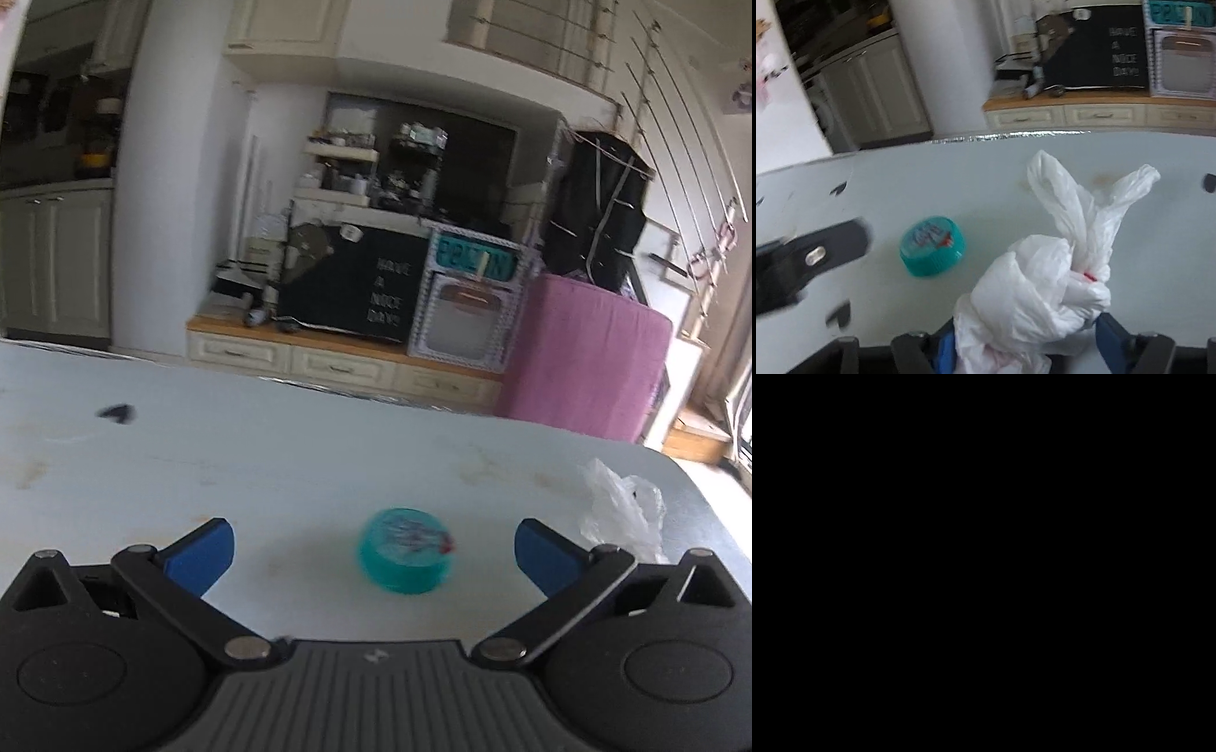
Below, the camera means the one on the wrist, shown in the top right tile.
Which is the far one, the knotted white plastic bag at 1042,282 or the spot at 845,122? The spot at 845,122.
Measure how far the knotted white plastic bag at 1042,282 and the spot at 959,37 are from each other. 194 cm.
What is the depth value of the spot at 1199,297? 14 cm.
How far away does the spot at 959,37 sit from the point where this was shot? 181 cm.
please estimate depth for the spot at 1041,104 190 cm.
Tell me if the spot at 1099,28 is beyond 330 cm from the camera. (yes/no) No.
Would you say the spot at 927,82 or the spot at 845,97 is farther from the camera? The spot at 845,97.
